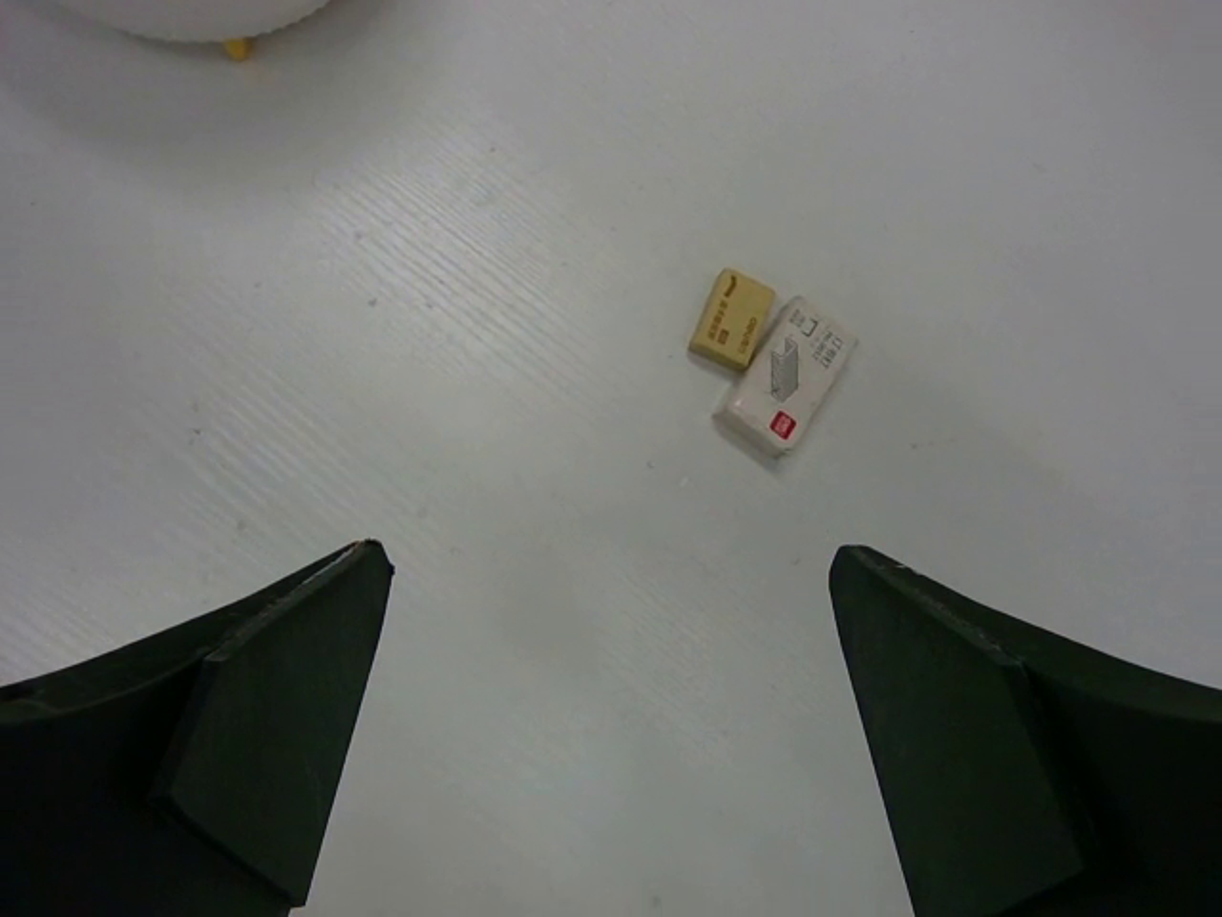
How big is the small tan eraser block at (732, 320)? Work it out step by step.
Physical span ≈ 3.4 cm
Endpoints: (716, 361), (750, 278)
Span in pixels = sqrt((750 - 716)^2 + (361 - 278)^2) = 90 px
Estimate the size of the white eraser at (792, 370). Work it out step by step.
Physical span ≈ 5.5 cm
Endpoints: (749, 440), (827, 317)
Span in pixels = sqrt((827 - 749)^2 + (440 - 317)^2) = 146 px
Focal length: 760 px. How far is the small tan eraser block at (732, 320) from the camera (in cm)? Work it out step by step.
Distance = focal length * physical span / span in pixels = 760 * 3.4 / 90 = 28.7 cm
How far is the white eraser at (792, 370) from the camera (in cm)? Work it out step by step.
Distance = focal length * physical span / span in pixels = 760 * 5.5 / 146 = 28.6 cm
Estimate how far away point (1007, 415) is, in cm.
30.6
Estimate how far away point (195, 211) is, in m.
0.259
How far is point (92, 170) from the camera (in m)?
0.255
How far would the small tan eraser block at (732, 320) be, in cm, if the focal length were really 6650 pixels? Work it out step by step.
Distance = focal length * physical span / span in pixels = 6650 * 3.4 / 90 = 251.2 cm
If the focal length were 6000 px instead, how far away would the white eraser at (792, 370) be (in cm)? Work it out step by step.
Distance = focal length * physical span / span in pixels = 6000 * 5.5 / 146 = 226.0 cm
